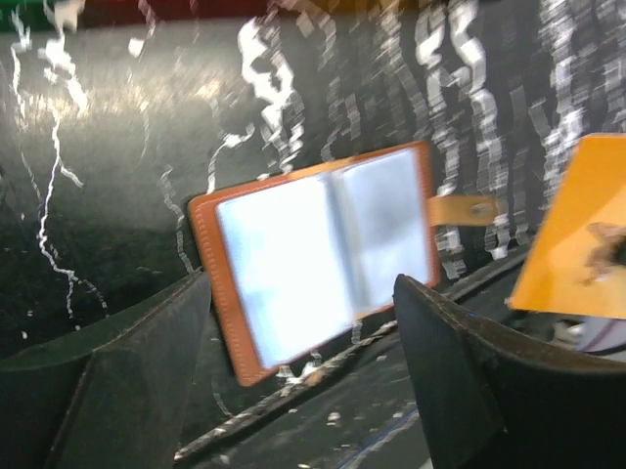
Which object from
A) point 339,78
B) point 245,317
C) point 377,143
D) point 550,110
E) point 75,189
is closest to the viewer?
point 75,189

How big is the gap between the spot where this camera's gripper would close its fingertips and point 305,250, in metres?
0.07

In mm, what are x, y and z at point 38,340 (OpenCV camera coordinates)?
(-113, 44, 161)

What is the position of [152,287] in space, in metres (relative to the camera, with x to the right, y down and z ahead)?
(-0.073, 0.024, 0.183)

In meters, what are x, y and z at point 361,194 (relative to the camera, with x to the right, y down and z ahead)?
(0.033, -0.026, 0.229)

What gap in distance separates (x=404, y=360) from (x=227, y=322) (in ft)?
0.52

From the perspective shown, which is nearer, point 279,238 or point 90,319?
point 90,319

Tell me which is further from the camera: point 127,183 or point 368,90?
point 368,90

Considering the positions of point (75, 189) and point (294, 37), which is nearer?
point (75, 189)

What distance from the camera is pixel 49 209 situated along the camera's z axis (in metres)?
0.16

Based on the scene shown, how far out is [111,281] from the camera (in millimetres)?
173

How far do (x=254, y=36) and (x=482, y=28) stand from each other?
0.634ft

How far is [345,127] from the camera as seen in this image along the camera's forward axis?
0.758 feet

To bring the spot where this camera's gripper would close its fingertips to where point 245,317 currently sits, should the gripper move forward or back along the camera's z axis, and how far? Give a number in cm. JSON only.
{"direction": "forward", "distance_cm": 5.3}

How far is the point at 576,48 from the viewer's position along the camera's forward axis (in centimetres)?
36.3

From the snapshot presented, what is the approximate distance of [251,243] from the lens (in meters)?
0.20

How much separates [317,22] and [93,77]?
0.12 metres

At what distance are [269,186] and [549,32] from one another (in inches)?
12.21

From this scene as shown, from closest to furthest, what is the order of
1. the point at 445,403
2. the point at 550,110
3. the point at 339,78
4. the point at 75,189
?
the point at 445,403
the point at 75,189
the point at 339,78
the point at 550,110

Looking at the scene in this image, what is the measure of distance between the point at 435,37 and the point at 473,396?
25.6 centimetres

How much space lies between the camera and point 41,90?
150 mm

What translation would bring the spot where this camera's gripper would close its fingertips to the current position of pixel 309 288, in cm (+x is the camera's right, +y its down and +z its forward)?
(0.4, 1.1, 7.1)

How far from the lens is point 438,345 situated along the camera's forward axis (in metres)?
0.10

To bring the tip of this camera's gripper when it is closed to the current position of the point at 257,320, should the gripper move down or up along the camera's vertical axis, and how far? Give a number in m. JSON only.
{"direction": "down", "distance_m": 0.026}

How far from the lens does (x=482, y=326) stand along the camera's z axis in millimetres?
92

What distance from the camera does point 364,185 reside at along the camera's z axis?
229mm

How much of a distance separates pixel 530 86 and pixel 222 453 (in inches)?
14.60
